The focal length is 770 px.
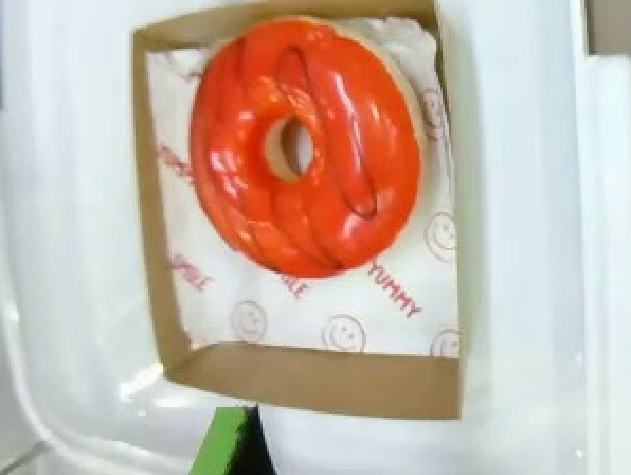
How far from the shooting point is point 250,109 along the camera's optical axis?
26.1 cm

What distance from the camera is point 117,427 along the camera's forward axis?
373mm

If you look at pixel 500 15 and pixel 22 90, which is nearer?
pixel 500 15

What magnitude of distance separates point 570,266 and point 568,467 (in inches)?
3.00

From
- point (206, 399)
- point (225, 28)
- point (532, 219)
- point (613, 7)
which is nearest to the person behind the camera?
point (613, 7)

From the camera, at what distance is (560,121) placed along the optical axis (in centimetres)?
24.2

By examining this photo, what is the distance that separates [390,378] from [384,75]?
0.111 metres

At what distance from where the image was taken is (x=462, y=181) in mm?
264

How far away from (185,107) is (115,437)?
0.573ft

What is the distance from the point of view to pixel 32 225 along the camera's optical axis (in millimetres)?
380

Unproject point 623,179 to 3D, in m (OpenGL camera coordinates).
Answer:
(0.091, 0.017, -0.215)

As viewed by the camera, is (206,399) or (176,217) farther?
(206,399)

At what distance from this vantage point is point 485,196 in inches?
10.25

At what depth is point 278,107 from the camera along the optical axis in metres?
0.257

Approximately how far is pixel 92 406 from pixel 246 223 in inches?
6.88

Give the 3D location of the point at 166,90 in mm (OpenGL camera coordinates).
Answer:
(-60, 58, -299)

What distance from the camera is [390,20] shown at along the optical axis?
0.248 metres
